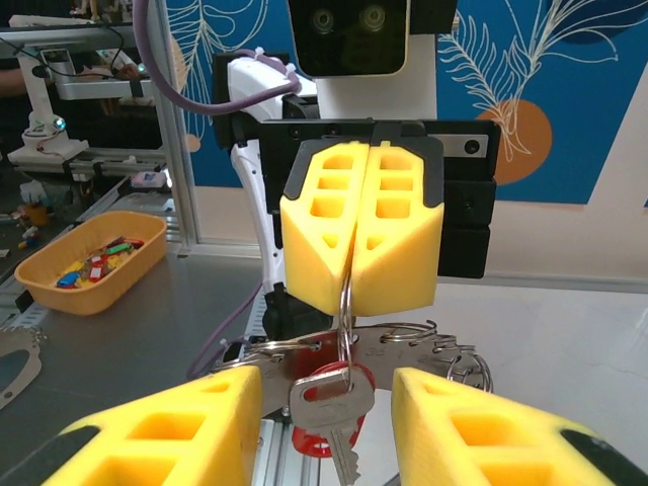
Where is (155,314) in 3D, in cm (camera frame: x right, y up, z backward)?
(-27.4, -11.8, -65.3)

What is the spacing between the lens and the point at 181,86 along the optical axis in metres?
0.687

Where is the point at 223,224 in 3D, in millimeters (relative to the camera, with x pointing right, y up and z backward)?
(-205, 39, -825)

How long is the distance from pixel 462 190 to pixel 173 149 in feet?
2.190

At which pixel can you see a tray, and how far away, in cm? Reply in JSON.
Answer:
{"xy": [91, 264], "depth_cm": 74.5}

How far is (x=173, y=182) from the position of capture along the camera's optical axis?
760 millimetres

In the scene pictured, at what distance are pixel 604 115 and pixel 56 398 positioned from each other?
94.5 cm

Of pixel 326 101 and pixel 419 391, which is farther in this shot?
pixel 326 101

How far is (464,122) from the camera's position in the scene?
162 mm

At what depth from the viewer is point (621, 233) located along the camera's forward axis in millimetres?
799

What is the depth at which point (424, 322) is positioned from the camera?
65.6 centimetres

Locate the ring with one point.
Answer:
(348, 313)

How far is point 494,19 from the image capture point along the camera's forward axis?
60.6cm

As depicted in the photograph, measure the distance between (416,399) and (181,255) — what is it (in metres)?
0.784

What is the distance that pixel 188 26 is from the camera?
63.6cm

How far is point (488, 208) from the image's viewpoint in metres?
0.165

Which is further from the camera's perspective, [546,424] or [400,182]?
[400,182]

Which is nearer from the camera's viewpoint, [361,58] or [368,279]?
[368,279]

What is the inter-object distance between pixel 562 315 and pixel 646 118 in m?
0.364
